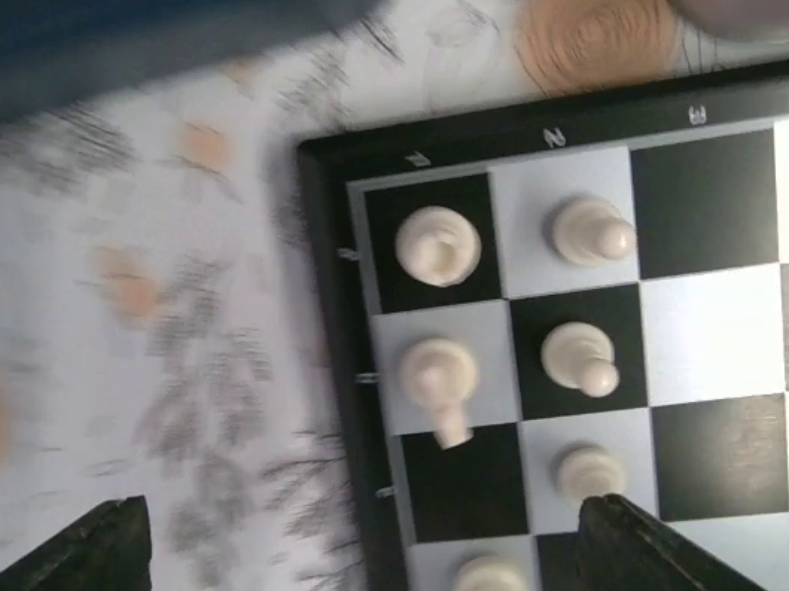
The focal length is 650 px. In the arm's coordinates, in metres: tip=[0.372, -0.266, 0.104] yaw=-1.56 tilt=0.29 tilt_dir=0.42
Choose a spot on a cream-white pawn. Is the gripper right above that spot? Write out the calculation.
Cream-white pawn: at (576, 352)
Where the gripper would land: (394, 387)
Error right in the image ≈ 0.043 m
Error up in the image ≈ 0.012 m
Image right, in the arm's axes = (cos(yaw), sin(yaw)) = (cos(-1.56), sin(-1.56)) = (0.011, -1.000)
Image up, in the arm's axes = (-sin(yaw), cos(yaw)) = (1.000, 0.011)
Move = error right × image right + error up × image up = 0.043 × (0.011, -1.000) + 0.012 × (1.000, 0.011) = (0.012, -0.043) m
Goal = tip + move = (0.372, -0.266) + (0.012, -0.043) = (0.384, -0.309) m
Length of the move = √(0.012² + (-0.043)²) = 0.045 m
Lined up (within 0.02 m)? 0.045 ≥ 0.02, so no
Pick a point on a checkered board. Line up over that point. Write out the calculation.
Checkered board: at (786, 173)
Where the gripper would land: (394, 387)
Error right in the image ≈ 0.090 m
Error up in the image ≈ 0.051 m
Image right, in the arm's axes = (cos(yaw), sin(yaw)) = (cos(-1.56), sin(-1.56)) = (0.011, -1.000)
Image up, in the arm's axes = (-sin(yaw), cos(yaw)) = (1.000, 0.011)
Move = error right × image right + error up × image up = 0.090 × (0.011, -1.000) + 0.051 × (1.000, 0.011) = (0.052, -0.089) m
Goal = tip + move = (0.372, -0.266) + (0.052, -0.089) = (0.424, -0.355) m
Length of the move = √(0.052² + (-0.089)²) = 0.103 m
Lined up before the move (within 0.02 m)? 0.103 ≥ 0.02, so no
